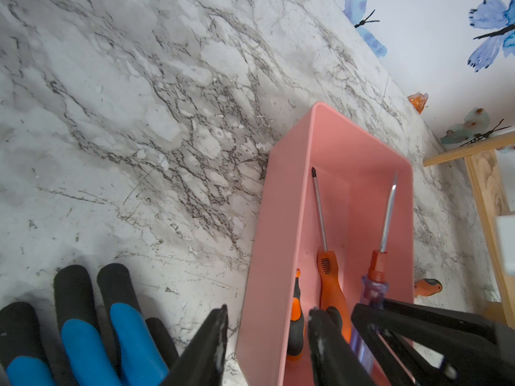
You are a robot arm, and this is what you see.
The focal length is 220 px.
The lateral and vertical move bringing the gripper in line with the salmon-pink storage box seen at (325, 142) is 6 centimetres right and 3 centimetres up.
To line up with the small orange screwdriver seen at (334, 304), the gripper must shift right.
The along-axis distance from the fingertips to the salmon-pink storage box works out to 17 centimetres.
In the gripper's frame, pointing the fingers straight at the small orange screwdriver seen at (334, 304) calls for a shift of 7 centimetres right and 11 centimetres down.
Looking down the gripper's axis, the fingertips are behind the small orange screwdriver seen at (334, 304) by 10 centimetres.
